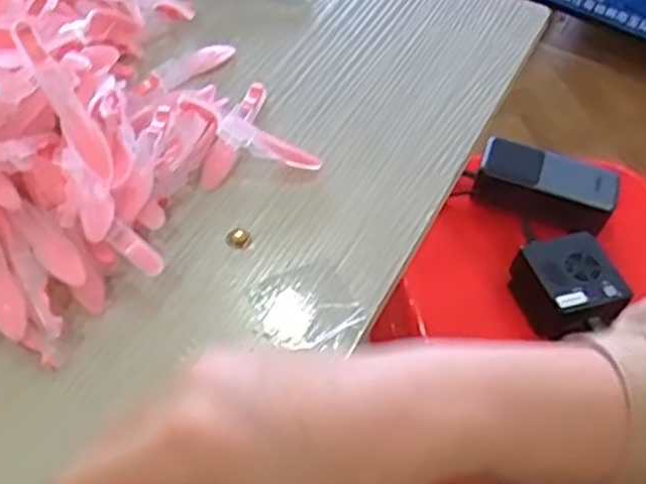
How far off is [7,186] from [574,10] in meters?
1.505

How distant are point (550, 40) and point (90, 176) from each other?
4.913 feet

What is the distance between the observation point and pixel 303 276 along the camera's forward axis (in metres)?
0.353

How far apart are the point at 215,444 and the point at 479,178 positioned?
54.6cm

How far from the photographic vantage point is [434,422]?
9.48 inches

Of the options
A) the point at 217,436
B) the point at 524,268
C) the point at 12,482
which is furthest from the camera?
the point at 524,268

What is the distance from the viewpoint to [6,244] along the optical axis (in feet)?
1.078

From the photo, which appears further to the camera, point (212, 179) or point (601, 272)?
point (601, 272)

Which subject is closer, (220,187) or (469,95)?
(220,187)

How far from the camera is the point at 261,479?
219 mm

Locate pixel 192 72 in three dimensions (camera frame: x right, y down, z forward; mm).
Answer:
(-75, -98, 435)

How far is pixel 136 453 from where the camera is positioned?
220mm

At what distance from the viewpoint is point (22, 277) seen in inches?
12.57

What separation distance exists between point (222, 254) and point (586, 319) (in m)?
0.389

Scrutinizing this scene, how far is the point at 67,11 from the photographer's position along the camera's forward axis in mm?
427

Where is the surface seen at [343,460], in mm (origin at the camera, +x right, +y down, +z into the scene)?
(6, 65, 226)

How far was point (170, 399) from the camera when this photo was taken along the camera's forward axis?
0.750 feet

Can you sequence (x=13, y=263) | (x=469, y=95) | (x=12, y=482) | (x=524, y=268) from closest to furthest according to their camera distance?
(x=12, y=482) < (x=13, y=263) < (x=469, y=95) < (x=524, y=268)

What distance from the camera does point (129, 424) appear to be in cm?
22.8

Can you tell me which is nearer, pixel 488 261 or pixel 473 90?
pixel 473 90

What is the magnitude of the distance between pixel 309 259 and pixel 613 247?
1.654 feet

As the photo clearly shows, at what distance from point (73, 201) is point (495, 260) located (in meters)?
0.461

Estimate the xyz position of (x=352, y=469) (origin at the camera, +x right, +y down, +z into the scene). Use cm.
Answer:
(0.9, 6.8, 22.7)
